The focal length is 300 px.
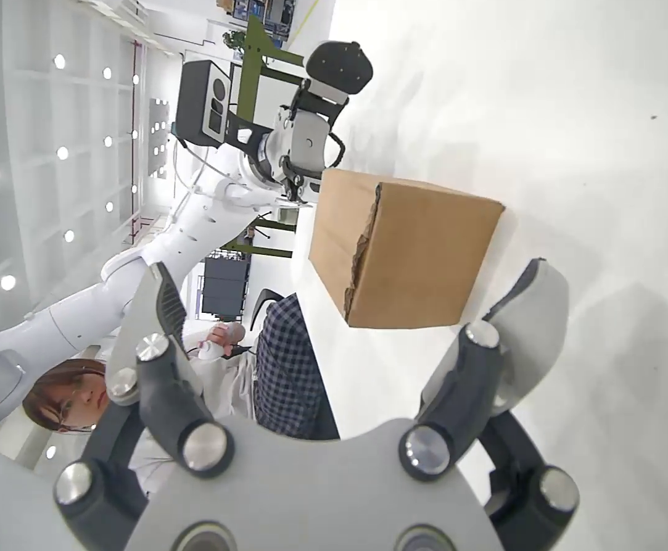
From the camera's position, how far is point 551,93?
13.2 cm

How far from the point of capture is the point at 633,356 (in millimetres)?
104

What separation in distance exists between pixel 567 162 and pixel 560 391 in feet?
0.341

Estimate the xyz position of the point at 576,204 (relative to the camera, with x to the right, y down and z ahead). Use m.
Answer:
(0.107, -0.031, 0.124)

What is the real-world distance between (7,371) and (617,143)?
70.2 centimetres

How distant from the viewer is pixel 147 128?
6113 millimetres

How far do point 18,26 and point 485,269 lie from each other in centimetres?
646.0

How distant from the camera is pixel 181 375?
78 mm

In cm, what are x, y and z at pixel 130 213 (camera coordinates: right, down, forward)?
(-480.7, -141.2, 649.9)

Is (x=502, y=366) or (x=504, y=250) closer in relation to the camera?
(x=502, y=366)

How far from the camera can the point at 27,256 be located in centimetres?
414.8

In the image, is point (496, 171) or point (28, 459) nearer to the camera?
point (496, 171)

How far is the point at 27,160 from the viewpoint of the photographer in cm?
384.8

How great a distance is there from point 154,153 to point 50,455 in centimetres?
581.3

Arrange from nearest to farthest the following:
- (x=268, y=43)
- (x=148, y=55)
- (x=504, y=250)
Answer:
1. (x=504, y=250)
2. (x=268, y=43)
3. (x=148, y=55)

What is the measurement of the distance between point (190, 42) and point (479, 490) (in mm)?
7915

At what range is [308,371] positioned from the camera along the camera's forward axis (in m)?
0.701

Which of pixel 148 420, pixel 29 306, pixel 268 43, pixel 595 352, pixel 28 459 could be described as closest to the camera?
pixel 148 420

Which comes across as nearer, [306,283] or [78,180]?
[306,283]

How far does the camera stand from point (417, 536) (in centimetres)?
5.0

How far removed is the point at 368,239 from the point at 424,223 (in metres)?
0.030

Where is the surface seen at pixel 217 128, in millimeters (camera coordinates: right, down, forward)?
(-106, -130, 246)

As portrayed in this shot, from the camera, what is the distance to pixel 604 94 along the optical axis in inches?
4.30
